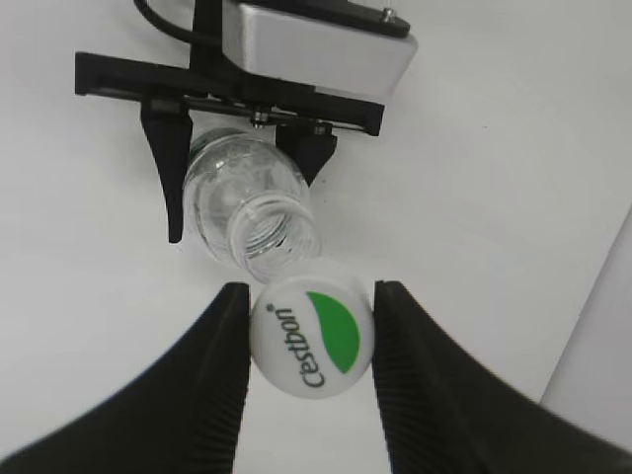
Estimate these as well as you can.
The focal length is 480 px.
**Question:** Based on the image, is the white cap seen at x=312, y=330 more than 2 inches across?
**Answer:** no

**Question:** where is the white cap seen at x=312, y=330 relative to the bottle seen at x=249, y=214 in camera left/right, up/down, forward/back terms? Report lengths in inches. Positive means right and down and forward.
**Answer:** +1.0, +1.1, -2.7

